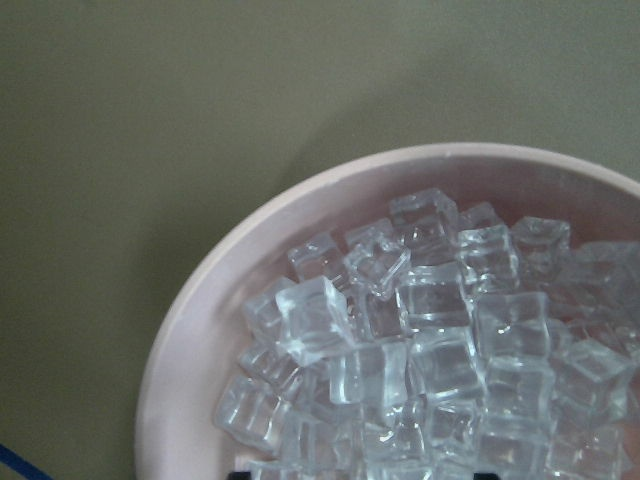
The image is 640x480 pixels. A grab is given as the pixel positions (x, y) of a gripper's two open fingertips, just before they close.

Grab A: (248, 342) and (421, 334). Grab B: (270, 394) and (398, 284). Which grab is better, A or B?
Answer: B

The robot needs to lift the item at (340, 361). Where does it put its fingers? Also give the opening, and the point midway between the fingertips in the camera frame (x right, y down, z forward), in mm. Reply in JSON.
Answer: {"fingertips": [[289, 384], [383, 308]], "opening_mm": 48, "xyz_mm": [5, 42, 177]}

